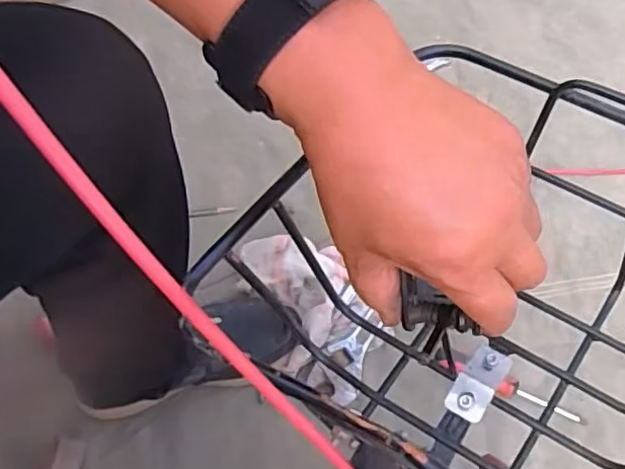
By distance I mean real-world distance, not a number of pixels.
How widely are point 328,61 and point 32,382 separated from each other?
65.9 cm

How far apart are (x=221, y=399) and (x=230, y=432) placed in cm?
4.0

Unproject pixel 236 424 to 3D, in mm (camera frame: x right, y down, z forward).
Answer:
(-84, 231, 775)

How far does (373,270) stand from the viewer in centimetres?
30.5

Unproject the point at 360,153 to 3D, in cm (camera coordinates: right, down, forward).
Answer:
(2.2, -3.4, 26.2)

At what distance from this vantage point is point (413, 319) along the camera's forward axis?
0.337 metres

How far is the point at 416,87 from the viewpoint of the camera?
0.262m

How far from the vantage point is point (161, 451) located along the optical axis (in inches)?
30.25

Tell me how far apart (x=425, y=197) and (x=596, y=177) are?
721mm

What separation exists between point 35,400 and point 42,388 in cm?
1.4

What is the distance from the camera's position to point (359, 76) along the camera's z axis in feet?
0.839

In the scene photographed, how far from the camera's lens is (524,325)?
2.621 ft

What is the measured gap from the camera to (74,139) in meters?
0.472

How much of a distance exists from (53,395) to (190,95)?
478mm

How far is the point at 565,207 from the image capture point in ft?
2.793

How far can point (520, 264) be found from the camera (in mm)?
281

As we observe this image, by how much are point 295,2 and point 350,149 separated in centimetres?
5.9

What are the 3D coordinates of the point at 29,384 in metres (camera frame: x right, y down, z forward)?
(-0.306, 0.172, 0.781)
